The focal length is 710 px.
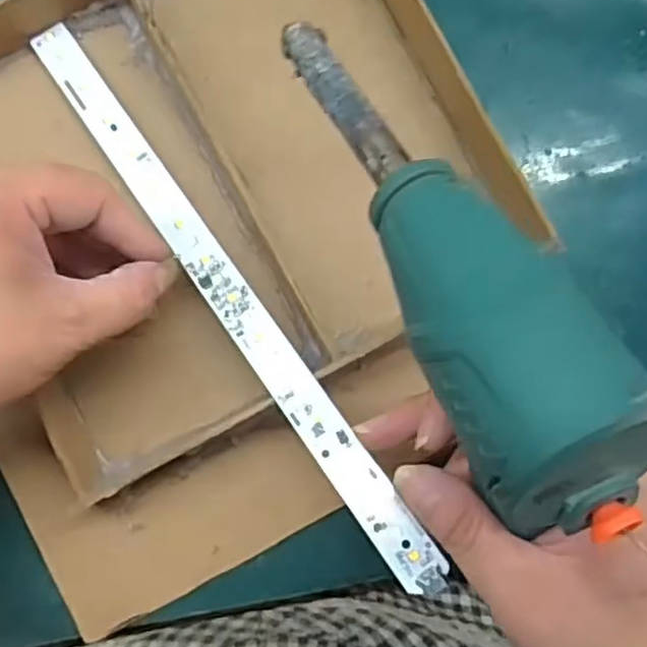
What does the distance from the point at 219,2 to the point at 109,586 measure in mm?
267

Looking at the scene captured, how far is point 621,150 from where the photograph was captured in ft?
1.107

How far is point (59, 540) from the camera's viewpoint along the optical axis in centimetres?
30.0

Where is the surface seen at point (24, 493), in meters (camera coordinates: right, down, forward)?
(-0.128, 0.073, 0.302)

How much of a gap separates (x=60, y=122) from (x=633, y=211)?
0.878ft

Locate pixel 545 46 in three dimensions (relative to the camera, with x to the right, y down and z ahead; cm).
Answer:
(10.8, -13.5, 34.1)

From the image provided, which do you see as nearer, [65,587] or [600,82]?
[65,587]

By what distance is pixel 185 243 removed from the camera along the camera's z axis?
29.4 centimetres

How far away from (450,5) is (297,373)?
0.640ft

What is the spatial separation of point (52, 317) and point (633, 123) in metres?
0.279

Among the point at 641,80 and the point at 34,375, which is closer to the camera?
the point at 34,375

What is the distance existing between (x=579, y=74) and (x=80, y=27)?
0.237 meters

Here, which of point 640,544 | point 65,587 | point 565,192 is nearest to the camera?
point 640,544

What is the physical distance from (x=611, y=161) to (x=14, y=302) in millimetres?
269

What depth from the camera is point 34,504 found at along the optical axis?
0.301m

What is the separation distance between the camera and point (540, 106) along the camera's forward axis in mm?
338

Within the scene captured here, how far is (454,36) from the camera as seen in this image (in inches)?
13.21

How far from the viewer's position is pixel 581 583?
0.706ft

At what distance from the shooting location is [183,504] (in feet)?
1.005

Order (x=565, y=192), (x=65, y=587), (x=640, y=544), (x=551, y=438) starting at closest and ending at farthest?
(x=551, y=438), (x=640, y=544), (x=65, y=587), (x=565, y=192)

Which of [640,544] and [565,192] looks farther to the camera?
[565,192]

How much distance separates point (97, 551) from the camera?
0.300m

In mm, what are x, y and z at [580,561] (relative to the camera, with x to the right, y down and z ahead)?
(76, 70, 215)
